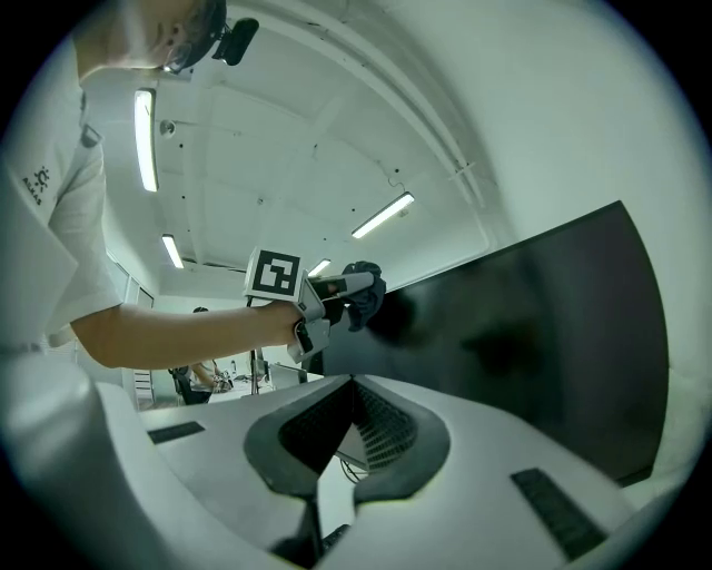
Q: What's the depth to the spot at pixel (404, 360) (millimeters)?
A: Depth: 244 millimeters.
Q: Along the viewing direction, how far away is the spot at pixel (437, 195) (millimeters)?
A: I'd estimate 2534 millimeters.
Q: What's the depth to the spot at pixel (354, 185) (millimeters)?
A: Somewhere near 2422 millimeters.
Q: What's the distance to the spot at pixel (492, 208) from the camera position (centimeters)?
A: Its depth is about 217.9 centimeters.
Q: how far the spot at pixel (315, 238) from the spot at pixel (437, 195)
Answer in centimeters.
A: 262.8 centimeters or so.
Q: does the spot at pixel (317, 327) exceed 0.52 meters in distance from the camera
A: no
